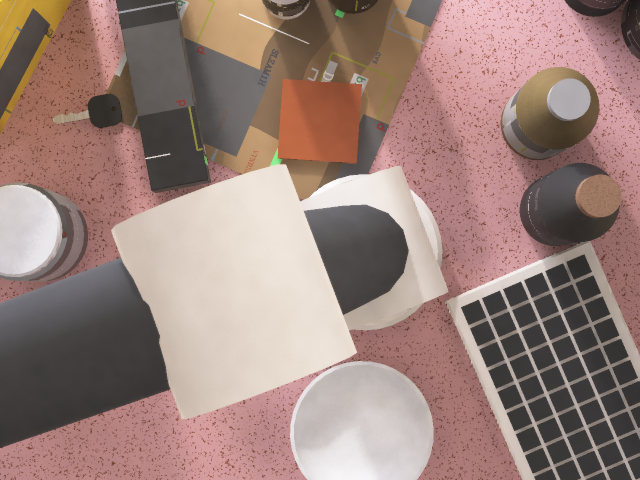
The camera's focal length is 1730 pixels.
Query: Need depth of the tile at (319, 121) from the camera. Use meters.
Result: ~1.44 metres.
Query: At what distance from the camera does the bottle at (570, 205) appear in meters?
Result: ~1.26 metres.
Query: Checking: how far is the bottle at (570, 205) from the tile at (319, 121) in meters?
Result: ~0.27 metres.
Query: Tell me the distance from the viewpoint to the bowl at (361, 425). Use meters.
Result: ~1.43 metres.
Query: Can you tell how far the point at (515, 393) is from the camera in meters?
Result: ~1.42 metres.
